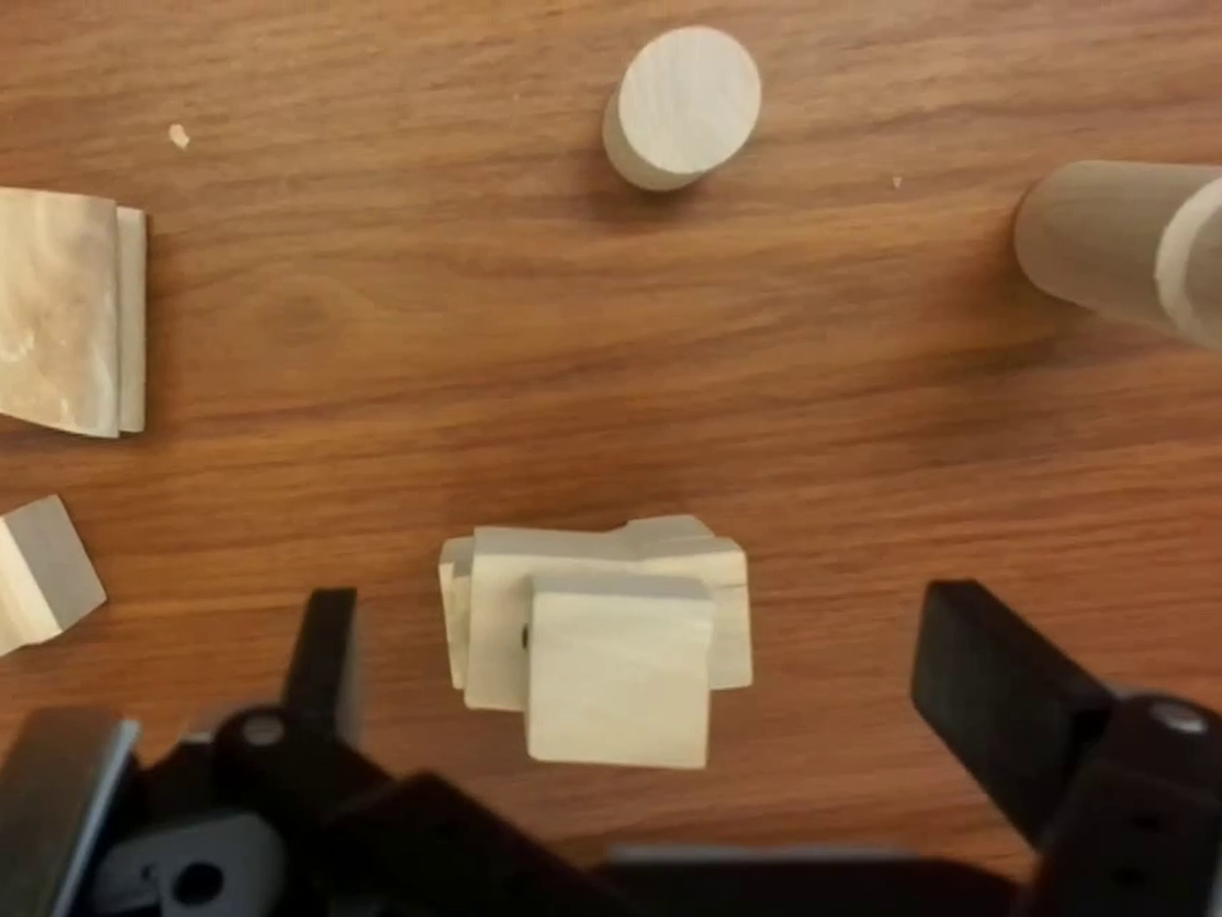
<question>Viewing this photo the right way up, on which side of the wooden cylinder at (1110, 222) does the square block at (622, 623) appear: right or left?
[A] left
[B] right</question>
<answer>A</answer>
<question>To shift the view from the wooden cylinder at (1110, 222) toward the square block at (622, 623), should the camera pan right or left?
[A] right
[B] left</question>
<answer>B</answer>
